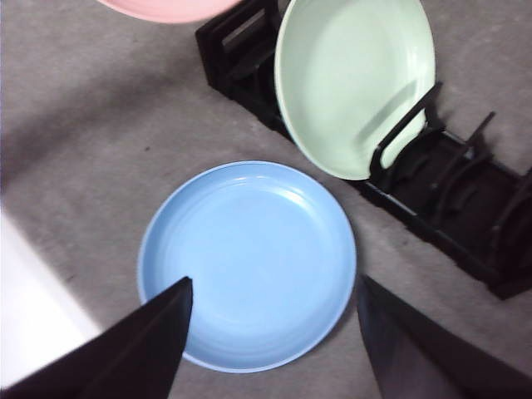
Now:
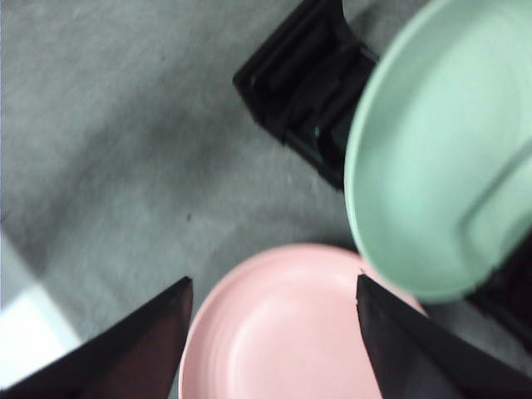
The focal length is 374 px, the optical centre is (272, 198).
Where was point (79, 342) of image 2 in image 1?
[32, 247]
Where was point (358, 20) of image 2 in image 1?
hidden
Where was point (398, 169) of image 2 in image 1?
[311, 79]
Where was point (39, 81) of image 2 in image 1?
[21, 51]
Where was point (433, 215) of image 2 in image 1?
[337, 125]
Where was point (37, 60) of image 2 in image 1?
[22, 37]
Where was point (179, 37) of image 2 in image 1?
[150, 28]
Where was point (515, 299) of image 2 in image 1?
[397, 192]
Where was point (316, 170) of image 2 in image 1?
[256, 117]
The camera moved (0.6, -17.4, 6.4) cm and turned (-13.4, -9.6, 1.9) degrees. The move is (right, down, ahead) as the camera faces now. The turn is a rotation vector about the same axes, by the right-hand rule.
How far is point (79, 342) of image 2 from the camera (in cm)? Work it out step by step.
Same point in image 1: (32, 247)
Lens distortion: small
With the camera's turn undone = (32, 247) rotated by (13.4, 9.6, -1.9) degrees = (114, 165)
Disparity in y = 165 − 342 = -177 px
Pixels from centre = 165 − 198 = -33 px
Depth = (focal length × move down − pixels from centre × move ahead) ÷ disparity = (374 × (-17.4) − (-33) × 6.4) ÷ (-177) = (-6507.6 − (-211.2)) ÷ (-177) = -6296.4 ÷ (-177) = 35.6 cm
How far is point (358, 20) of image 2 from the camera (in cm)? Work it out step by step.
Same point in image 1: hidden, so can't triangulate
Depth by eye ≈ 37.3 cm
